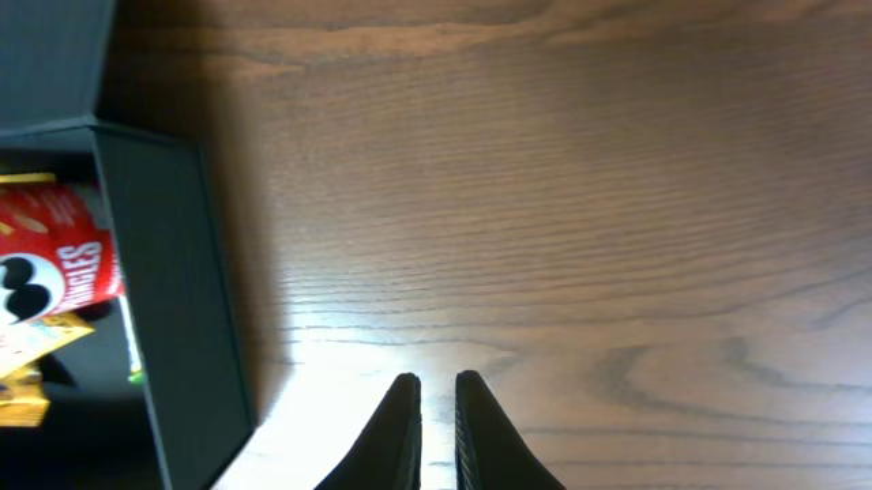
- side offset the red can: left by 17.2 centimetres
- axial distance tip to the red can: 10.8 centimetres
